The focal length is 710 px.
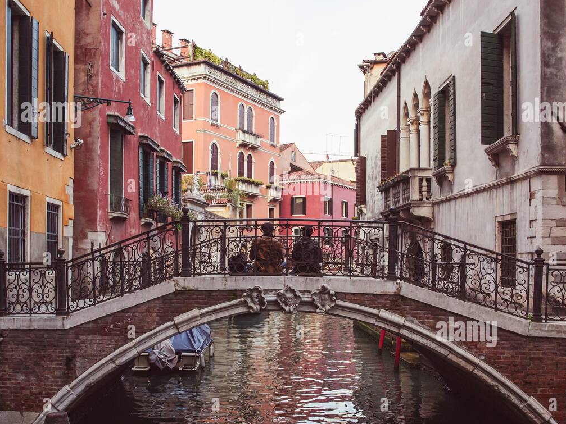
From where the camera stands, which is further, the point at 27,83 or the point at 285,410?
the point at 285,410

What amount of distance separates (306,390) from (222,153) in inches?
872

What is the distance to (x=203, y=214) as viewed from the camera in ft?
93.4

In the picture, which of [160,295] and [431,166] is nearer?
[160,295]

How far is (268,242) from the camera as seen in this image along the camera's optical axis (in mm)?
10415

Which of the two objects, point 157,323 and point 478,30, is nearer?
point 157,323

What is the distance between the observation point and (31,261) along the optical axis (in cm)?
1090

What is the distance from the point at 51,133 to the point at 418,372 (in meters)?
10.1

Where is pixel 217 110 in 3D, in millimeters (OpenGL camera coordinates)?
(-3268, 5032, -35220)

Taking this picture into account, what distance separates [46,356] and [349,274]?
14.5 feet

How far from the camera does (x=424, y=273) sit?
1004cm

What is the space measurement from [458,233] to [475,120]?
7.71 ft

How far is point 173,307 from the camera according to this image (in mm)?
10151

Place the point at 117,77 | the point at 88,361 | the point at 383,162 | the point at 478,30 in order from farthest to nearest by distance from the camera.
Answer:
the point at 383,162 > the point at 117,77 > the point at 478,30 > the point at 88,361

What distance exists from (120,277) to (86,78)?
5.79 m

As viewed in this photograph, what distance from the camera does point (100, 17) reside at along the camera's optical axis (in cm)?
1445

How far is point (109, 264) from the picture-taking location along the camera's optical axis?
10.8 m

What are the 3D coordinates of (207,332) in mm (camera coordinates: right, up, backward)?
(-2018, -3241, -18993)

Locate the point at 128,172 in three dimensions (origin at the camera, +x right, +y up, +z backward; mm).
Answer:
(-3514, 908, -16156)

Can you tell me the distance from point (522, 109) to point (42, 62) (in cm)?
761

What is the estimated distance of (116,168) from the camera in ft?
50.5

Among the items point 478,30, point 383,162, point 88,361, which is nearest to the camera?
point 88,361

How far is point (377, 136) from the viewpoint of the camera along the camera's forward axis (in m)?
23.9
